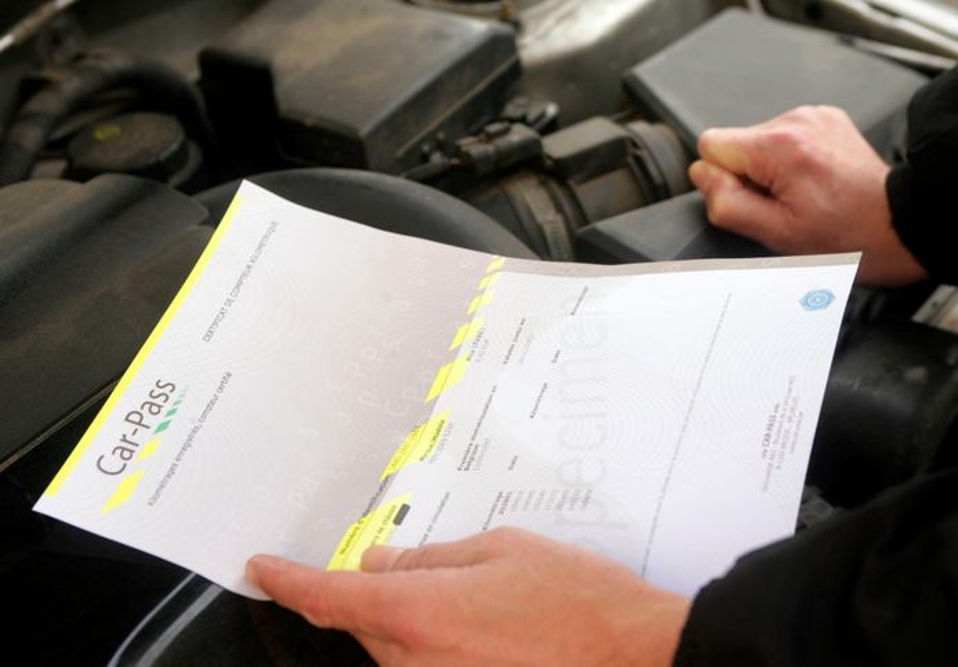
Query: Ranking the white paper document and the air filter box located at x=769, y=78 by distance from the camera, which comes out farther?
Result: The air filter box.
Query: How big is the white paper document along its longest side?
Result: 27.7 centimetres.
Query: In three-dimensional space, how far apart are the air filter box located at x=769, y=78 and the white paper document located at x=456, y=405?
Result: 35.4 centimetres.
